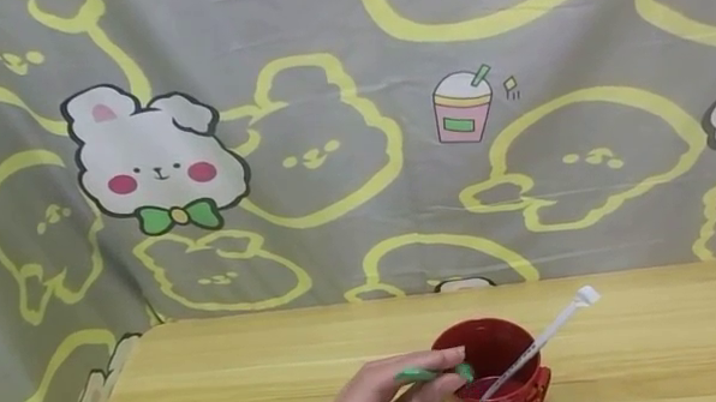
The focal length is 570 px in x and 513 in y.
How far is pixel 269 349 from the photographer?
665 mm

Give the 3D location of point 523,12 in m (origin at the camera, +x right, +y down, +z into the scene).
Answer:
(0.133, -0.166, 0.467)

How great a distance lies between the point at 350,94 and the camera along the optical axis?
1.767 feet

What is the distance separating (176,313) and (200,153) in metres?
0.303

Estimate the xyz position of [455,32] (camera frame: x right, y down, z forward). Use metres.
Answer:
(0.082, -0.155, 0.490)

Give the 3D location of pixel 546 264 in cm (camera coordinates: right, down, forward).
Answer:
(22.0, 8.3, 64.3)

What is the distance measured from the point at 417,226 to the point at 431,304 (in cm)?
11.9

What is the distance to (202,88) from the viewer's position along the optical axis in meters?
0.520

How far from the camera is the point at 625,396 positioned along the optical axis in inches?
20.08

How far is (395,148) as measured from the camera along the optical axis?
0.573 meters

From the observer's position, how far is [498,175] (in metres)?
0.565

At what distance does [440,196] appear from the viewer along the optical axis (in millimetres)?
592

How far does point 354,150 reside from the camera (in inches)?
22.53

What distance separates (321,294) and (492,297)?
0.689ft

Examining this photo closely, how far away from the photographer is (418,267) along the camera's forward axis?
659 mm

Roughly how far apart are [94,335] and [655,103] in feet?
2.131
